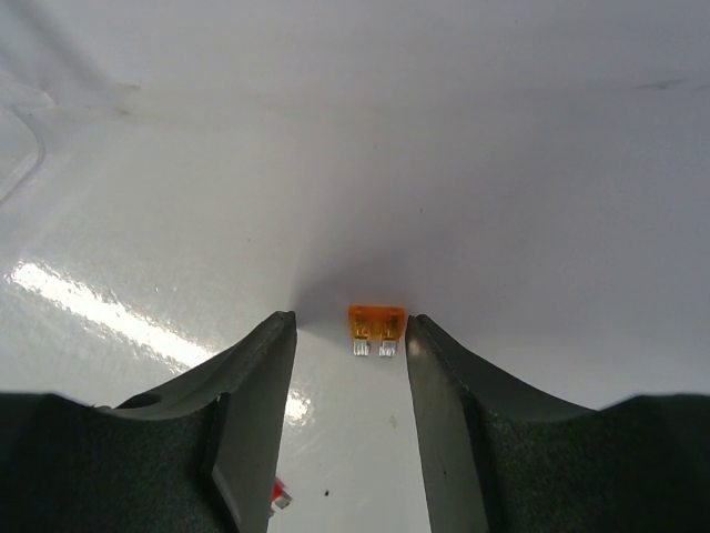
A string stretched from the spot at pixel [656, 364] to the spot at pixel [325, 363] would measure 0.12 m.
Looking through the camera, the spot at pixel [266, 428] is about 0.10 m away.
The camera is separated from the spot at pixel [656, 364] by 0.15 m.
